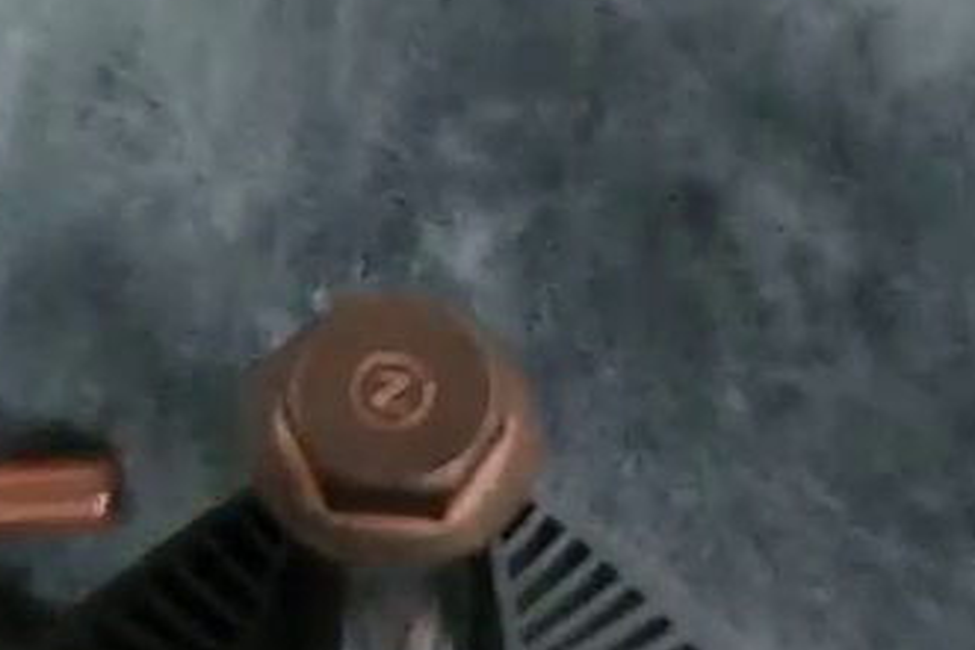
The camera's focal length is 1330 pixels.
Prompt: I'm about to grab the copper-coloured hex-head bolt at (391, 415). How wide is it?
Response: 2 cm, roughly.

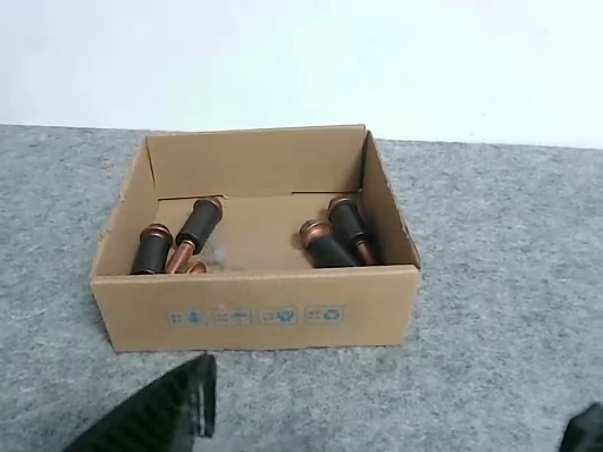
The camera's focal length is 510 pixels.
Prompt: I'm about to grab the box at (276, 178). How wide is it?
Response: 16 cm, roughly.

